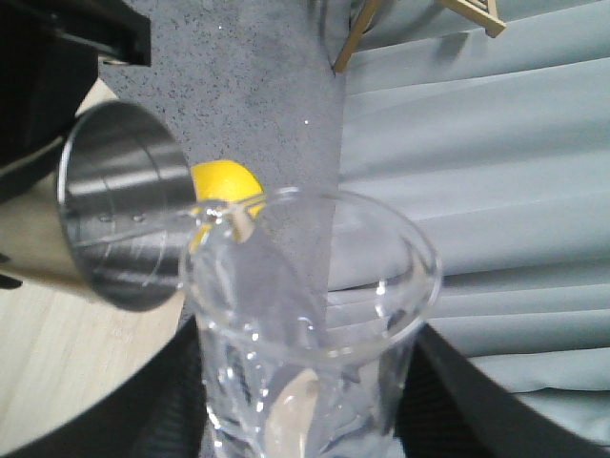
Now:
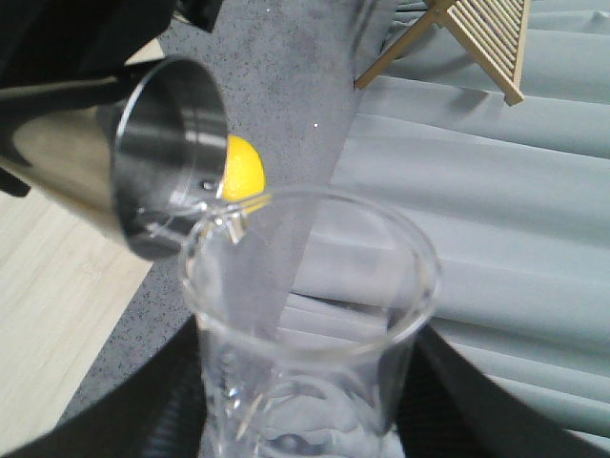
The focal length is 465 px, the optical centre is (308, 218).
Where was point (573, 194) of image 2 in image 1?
[586, 103]
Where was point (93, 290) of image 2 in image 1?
[129, 352]
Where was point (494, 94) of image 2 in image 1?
[474, 32]
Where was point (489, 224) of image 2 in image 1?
[511, 162]
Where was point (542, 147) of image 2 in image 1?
[540, 67]
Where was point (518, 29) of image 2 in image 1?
out of view
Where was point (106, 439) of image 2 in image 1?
on the gripper
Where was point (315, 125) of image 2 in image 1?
[306, 122]
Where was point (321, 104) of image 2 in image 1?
[305, 100]
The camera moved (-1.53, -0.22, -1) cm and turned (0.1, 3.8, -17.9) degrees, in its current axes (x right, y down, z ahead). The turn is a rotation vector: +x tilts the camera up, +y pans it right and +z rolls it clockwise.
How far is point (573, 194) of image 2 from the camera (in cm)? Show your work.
Match in image 1: (586, 103)
Lens distortion: small
With the camera's turn undone = (586, 103) rotated by (-0.1, -3.8, 17.9) degrees = (567, 191)
Shift in x = 567 - 573 = -6 px, too small to triangulate
Depth by eye ≈ 68.9 cm
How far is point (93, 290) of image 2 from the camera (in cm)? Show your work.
Match in image 1: (129, 352)
Lens distortion: small
With the camera's turn undone = (129, 352) rotated by (-0.1, -3.8, 17.9) degrees = (59, 289)
Shift in x = 59 - 93 = -34 px
Pixels from centre = 59 - 308 = -249 px
Depth = (focal length * move right - pixels from centre * move ahead) / shift = (465 * (-1.53) - (-249) * (-1)) / (-34) = (-711.45 - 249) / (-34) = -960.45 / (-34) = 28.2 cm
